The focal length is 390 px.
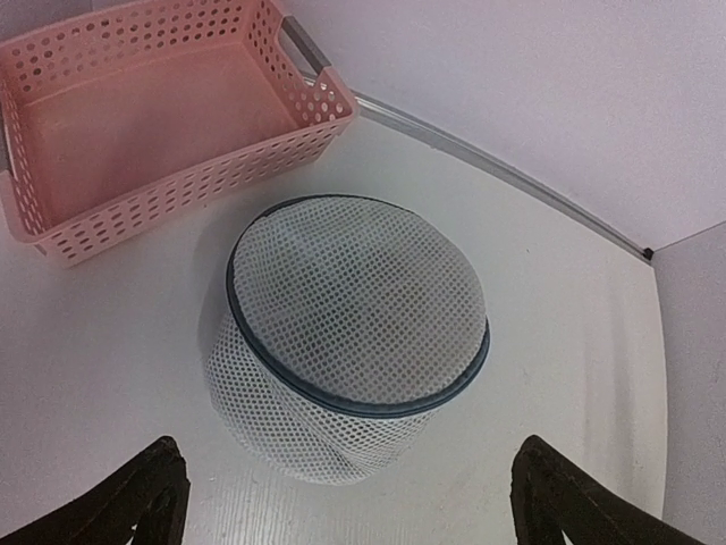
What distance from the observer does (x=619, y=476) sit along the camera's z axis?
449 mm

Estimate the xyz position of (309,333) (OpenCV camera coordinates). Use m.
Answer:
(-0.023, 0.035, 0.200)

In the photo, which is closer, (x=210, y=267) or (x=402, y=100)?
(x=210, y=267)

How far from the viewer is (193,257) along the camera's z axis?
1.019ft

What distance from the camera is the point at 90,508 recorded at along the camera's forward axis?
0.054 metres

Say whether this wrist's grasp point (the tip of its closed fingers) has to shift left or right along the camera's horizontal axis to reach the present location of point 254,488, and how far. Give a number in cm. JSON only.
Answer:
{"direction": "left", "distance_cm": 7.8}

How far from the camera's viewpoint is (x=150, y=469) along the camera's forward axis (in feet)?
0.248

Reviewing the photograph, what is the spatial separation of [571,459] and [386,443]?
366mm

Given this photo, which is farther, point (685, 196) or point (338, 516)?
point (685, 196)

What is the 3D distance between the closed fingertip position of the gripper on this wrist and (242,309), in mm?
122

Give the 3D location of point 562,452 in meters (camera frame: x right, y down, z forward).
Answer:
(0.269, 0.239, 0.411)

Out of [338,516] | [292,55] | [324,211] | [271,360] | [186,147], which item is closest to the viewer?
[271,360]

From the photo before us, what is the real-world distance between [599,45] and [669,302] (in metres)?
0.620

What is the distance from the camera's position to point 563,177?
0.572 m

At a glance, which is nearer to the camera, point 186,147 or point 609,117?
point 186,147

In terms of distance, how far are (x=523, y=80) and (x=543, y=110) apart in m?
0.063

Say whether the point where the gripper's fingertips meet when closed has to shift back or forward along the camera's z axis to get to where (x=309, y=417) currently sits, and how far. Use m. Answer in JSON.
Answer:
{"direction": "forward", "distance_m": 0.112}

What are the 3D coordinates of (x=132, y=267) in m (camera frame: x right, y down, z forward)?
(-0.183, 0.001, 0.285)

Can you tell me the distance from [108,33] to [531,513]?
45.3 cm

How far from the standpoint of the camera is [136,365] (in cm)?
26.4

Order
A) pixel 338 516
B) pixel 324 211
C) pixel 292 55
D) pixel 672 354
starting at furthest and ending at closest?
pixel 672 354 > pixel 292 55 > pixel 338 516 > pixel 324 211

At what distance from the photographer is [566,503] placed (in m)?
0.066

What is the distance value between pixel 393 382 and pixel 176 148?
0.951ft

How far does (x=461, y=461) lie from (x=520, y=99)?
0.444m

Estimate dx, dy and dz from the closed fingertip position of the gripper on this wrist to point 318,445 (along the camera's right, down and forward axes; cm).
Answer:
(-2.3, 6.7, 14.8)

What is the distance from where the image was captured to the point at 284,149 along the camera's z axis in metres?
0.310

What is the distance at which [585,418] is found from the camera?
44.7 centimetres
